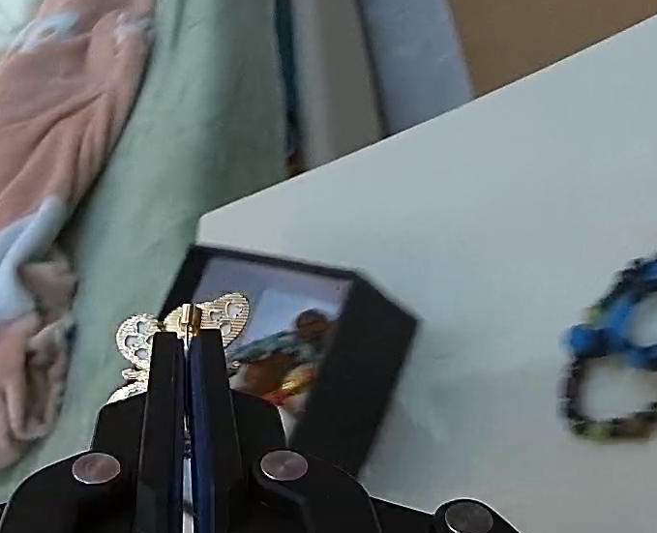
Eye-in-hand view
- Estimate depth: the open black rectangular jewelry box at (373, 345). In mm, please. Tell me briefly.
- Somewhere near 237 mm.
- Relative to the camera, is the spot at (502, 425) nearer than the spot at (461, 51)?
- yes
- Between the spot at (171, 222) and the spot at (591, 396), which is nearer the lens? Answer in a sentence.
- That's the spot at (591, 396).
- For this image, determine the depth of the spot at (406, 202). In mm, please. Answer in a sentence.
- The camera is 296 mm from the spot at (406, 202).
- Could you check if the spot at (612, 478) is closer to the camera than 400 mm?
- yes
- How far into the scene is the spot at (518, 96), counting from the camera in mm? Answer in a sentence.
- I'd say 278 mm.
